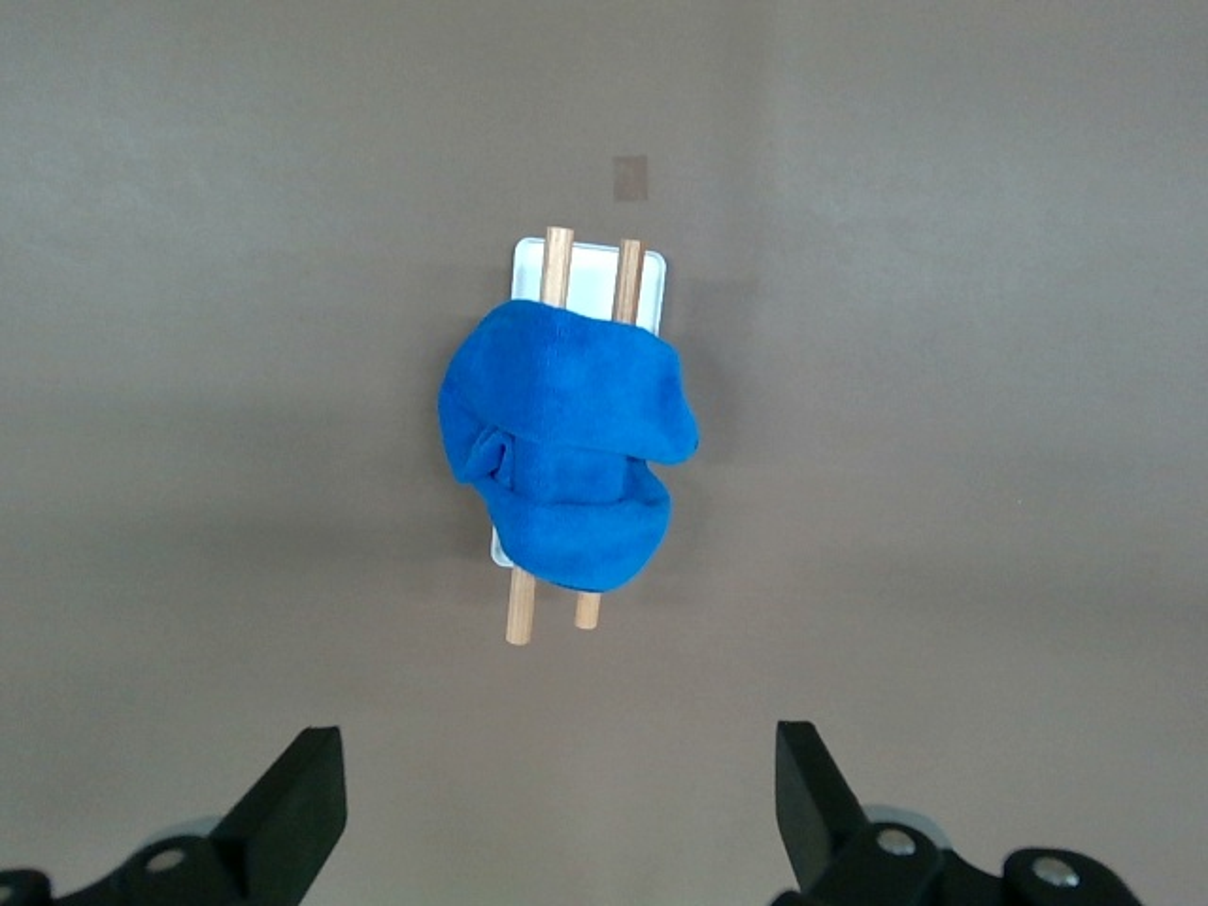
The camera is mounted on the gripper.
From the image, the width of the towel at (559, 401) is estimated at 14.9 cm.
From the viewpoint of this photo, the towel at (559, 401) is 39.7 cm away.
